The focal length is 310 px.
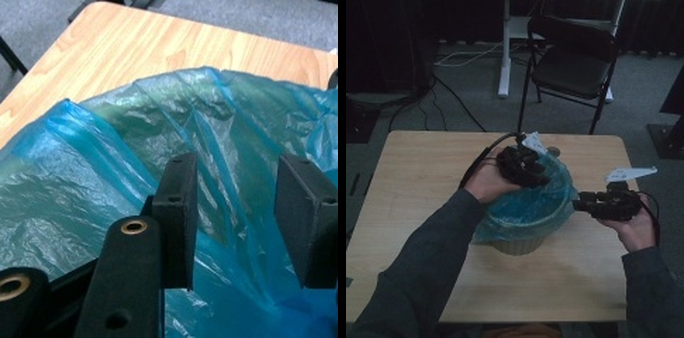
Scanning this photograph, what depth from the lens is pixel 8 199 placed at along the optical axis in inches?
4.73

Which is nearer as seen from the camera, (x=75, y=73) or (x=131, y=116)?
(x=131, y=116)

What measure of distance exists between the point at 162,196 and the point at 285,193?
0.04 m

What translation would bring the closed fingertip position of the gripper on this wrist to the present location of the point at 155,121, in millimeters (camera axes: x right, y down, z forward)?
(-30, -22, 22)

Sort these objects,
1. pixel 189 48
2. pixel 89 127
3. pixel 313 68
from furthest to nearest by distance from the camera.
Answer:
pixel 189 48
pixel 313 68
pixel 89 127

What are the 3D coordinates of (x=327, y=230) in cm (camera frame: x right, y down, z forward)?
(3.9, 1.5, 7.0)

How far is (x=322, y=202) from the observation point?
0.07 metres

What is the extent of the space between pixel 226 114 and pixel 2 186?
0.296 ft

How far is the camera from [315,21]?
1193mm

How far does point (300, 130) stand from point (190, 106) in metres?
0.05

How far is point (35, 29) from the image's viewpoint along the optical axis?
1.48 metres

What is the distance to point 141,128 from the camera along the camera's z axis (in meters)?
0.13

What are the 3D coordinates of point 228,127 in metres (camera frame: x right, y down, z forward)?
(0.026, -0.018, 0.129)

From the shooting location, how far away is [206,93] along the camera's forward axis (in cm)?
12.8

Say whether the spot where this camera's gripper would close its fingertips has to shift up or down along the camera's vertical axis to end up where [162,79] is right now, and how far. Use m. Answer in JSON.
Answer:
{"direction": "up", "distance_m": 0.039}

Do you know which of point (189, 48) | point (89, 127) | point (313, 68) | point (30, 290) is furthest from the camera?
point (189, 48)

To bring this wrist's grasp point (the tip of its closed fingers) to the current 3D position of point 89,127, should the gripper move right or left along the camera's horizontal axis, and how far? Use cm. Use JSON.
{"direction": "left", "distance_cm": 5.5}

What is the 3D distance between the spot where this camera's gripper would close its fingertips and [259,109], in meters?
0.04

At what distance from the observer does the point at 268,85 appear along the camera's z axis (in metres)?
0.12

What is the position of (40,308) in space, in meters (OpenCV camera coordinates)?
(-0.023, 0.025, 0.058)

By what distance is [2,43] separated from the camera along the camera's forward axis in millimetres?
938

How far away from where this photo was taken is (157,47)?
1.427 feet

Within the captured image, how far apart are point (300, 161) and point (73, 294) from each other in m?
0.07

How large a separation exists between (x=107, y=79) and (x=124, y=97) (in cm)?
31.0

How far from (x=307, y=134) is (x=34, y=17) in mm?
1699

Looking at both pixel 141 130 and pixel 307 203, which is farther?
pixel 141 130

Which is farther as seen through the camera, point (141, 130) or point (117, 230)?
point (141, 130)
